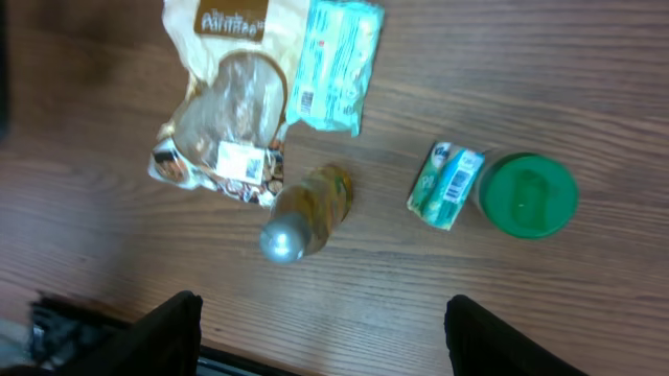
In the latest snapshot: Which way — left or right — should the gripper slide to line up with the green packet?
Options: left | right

right

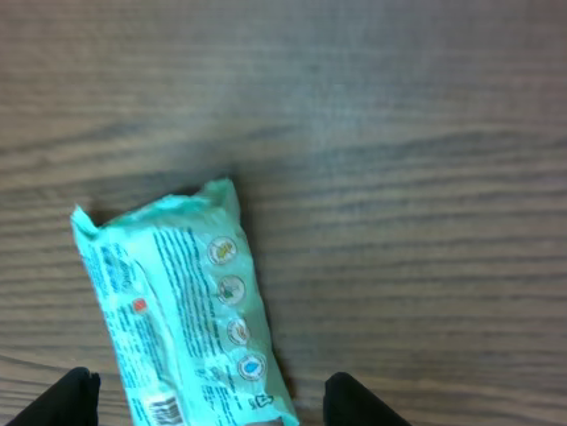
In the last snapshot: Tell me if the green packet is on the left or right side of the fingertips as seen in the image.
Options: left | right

left

